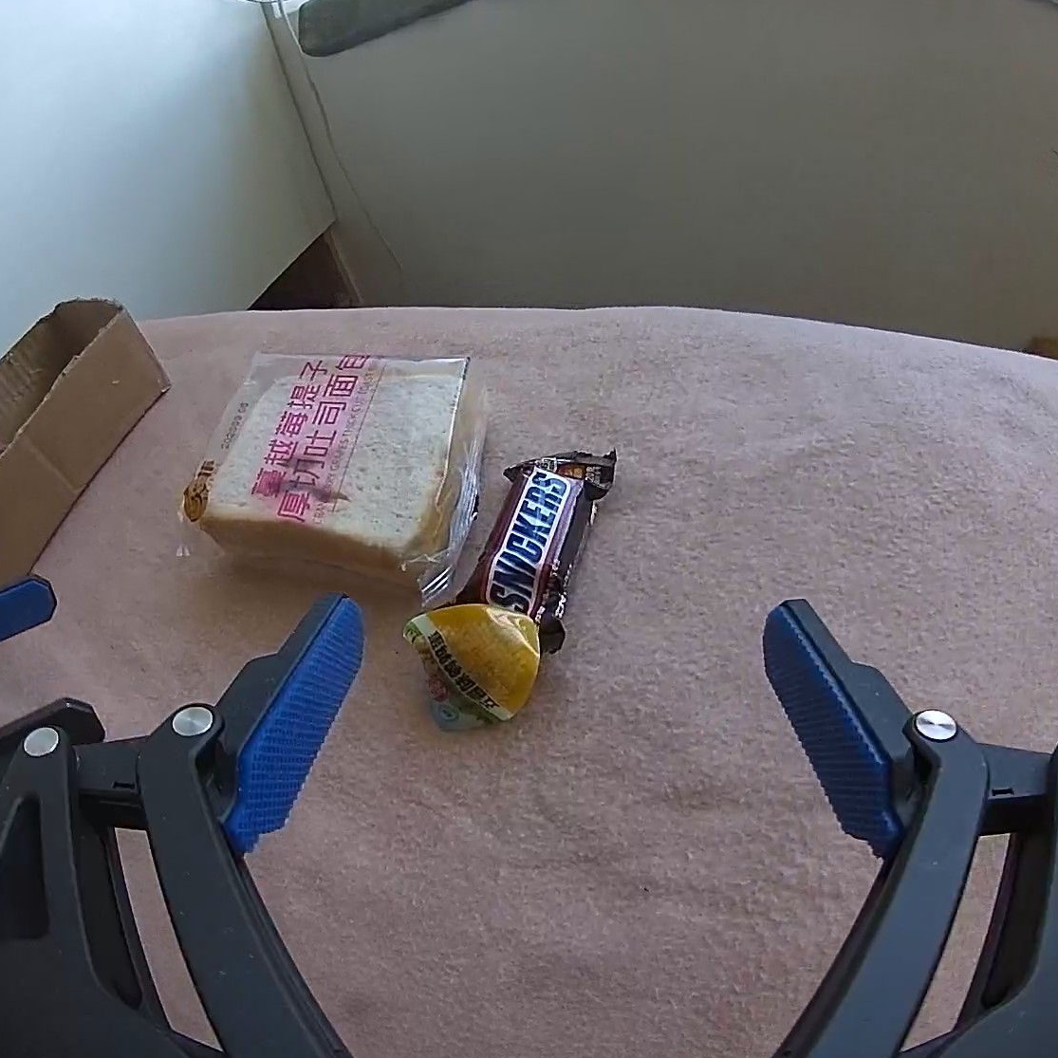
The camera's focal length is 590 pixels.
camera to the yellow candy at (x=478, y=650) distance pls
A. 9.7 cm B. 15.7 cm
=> B
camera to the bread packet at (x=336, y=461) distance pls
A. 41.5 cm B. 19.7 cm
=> B
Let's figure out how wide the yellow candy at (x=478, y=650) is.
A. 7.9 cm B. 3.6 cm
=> B
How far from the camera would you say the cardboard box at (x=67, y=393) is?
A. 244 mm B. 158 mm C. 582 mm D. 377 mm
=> A
